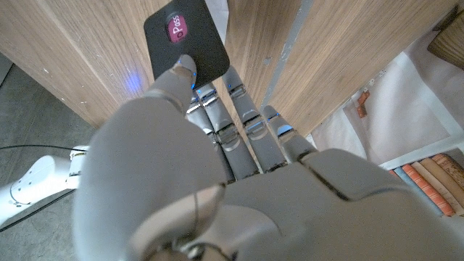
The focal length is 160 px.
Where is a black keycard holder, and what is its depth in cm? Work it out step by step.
Pixel: (185, 40)
Edge pixels: (150, 59), (217, 31)
Span in pixels = √((217 - 150)² + (59 - 31)²) = 73 px
Actual span ≈ 6.1 cm
Distance = focal length × actual span / span in pixels = 160 × 6.1 / 73 = 13.4 cm
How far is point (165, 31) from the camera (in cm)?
13.9
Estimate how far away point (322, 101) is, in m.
0.469
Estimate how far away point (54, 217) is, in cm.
77.7
